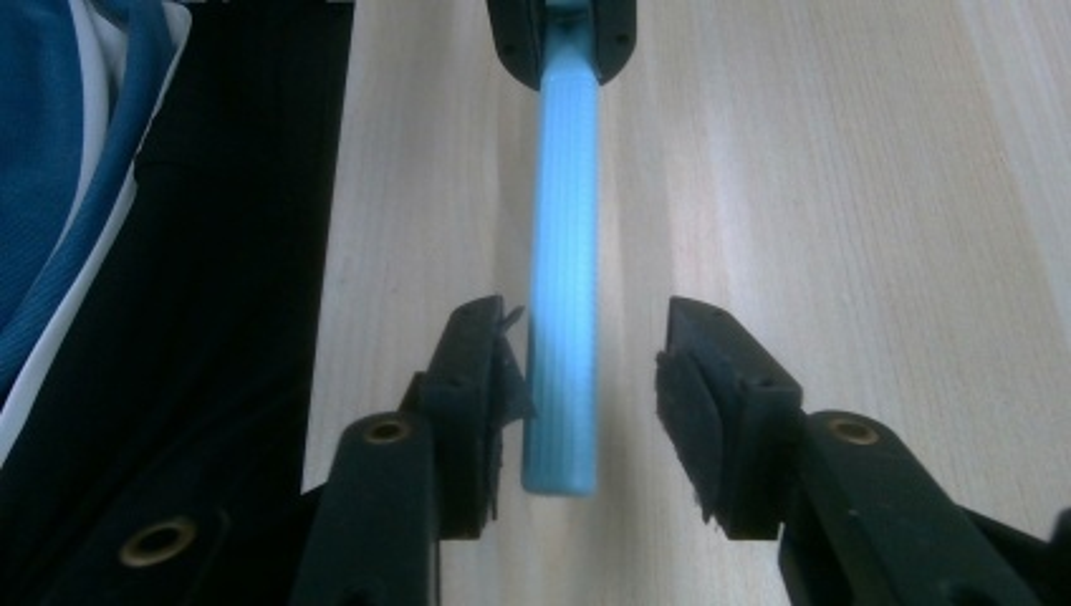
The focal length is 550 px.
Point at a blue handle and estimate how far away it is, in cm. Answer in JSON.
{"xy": [562, 276], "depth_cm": 10.8}
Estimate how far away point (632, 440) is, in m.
0.14
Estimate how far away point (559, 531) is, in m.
0.13
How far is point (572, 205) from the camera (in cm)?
11.2
